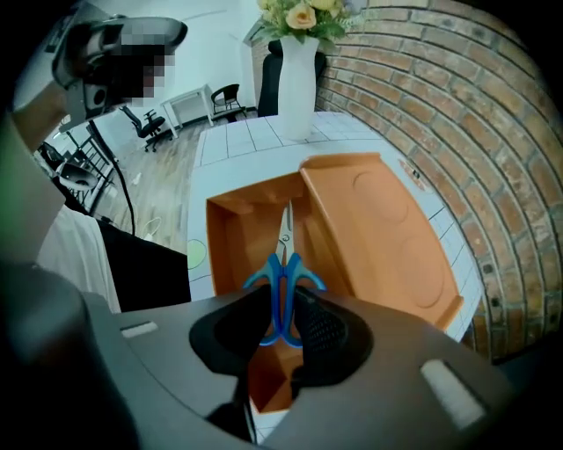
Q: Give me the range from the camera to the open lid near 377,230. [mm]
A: It's roughly 121 mm from the lens.
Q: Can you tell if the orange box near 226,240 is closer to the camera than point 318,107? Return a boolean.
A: true
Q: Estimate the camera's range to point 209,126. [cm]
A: 199 cm from the camera.
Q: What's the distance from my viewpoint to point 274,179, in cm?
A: I'd estimate 17 cm.
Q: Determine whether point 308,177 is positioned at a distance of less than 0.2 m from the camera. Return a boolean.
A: true
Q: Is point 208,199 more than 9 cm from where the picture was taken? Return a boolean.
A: true
